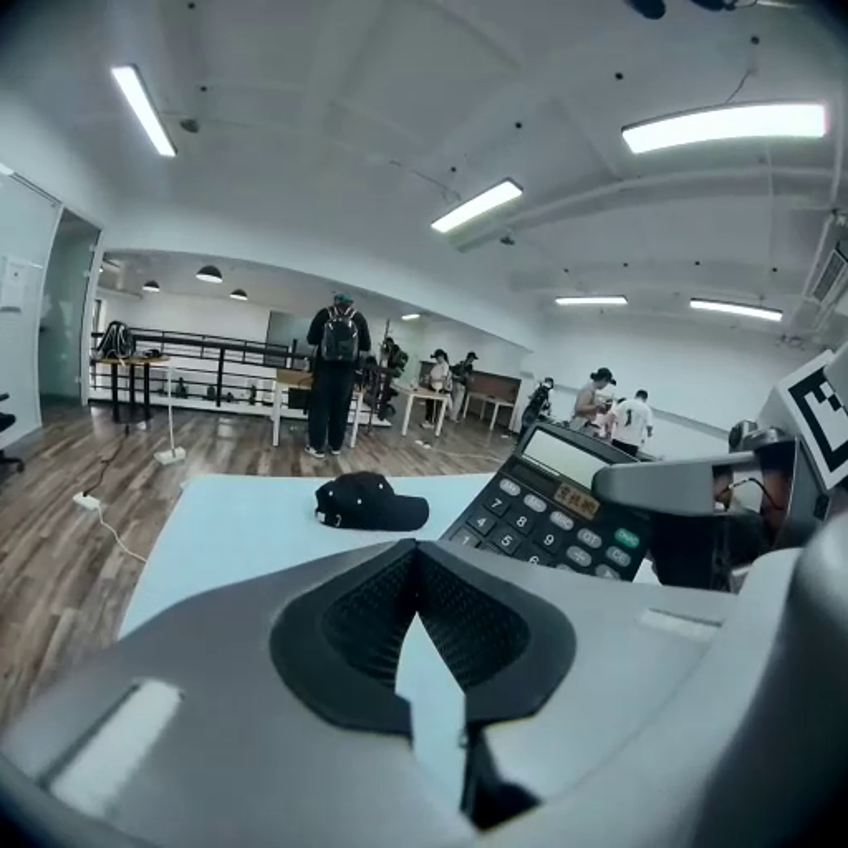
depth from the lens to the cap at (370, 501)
Approximately 53.7 centimetres.
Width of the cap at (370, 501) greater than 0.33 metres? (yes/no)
no
